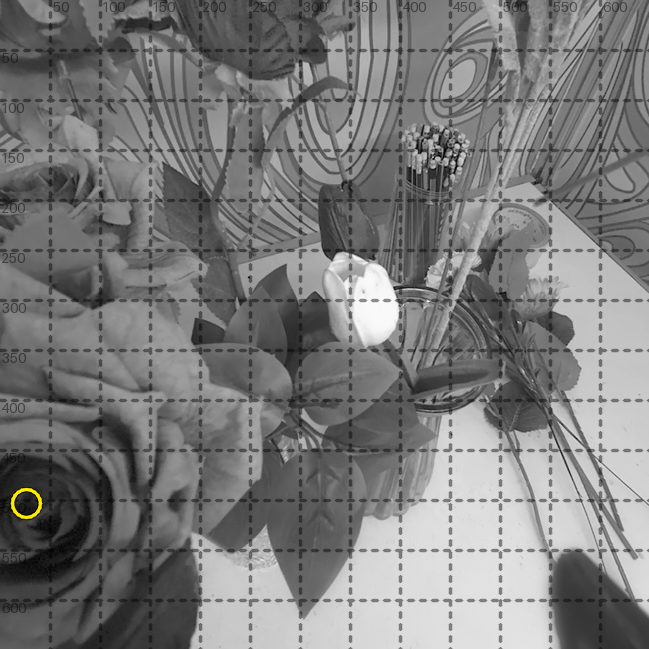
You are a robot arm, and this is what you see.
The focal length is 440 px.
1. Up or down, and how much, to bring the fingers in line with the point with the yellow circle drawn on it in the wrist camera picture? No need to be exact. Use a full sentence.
In the gripper frame, the vertical correction needed to align with the point with the yellow circle drawn on it is 0.02 metres up.
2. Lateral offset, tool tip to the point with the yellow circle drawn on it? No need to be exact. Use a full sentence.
Measured sideways from the fingers, the position of the point with the yellow circle drawn on it is 0.07 metres left.
